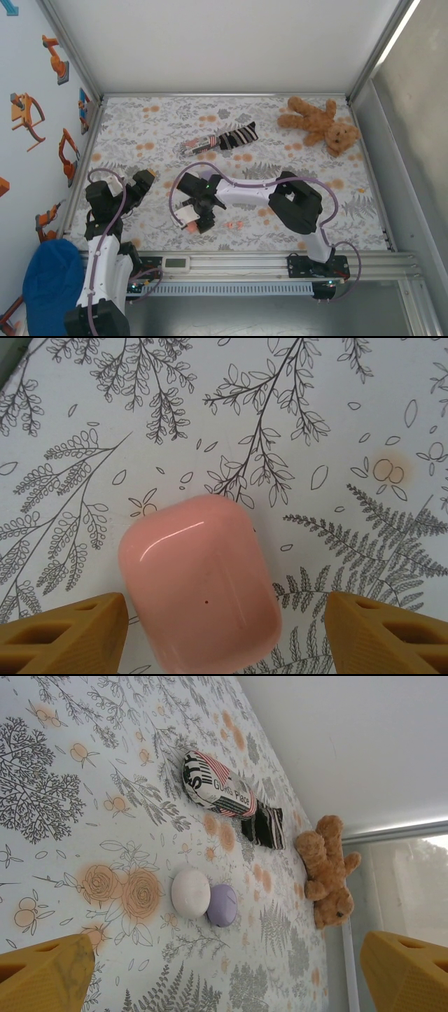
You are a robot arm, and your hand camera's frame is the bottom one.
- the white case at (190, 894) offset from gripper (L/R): 1.3 in left
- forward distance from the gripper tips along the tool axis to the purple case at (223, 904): 7.1 in
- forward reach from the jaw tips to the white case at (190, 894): 5.7 in
